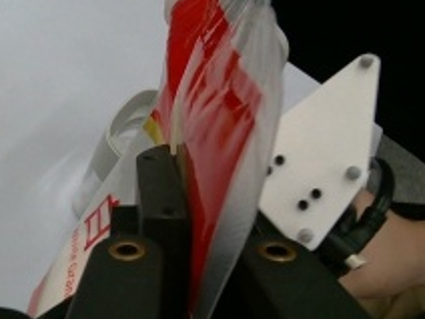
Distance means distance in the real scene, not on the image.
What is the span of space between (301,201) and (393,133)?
1.282 meters

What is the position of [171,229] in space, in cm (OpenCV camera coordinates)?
(-0.8, 1.3, 8.3)

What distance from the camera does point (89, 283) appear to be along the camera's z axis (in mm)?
64

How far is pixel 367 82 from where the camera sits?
0.205m

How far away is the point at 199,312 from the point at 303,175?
125 millimetres

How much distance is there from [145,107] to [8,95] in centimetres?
14.8

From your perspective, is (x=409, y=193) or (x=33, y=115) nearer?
(x=33, y=115)

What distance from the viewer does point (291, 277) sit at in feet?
0.233

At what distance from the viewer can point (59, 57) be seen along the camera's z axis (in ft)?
1.394

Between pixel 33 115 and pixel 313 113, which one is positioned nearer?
pixel 313 113

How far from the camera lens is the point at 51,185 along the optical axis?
1.127 ft

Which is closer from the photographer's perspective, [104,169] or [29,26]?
[104,169]

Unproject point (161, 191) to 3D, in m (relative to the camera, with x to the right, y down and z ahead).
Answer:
(-0.011, 0.007, 0.092)

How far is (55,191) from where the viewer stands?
1.123 ft

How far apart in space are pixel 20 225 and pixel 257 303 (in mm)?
290

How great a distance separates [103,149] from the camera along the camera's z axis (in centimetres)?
27.5

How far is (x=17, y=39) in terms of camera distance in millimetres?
413
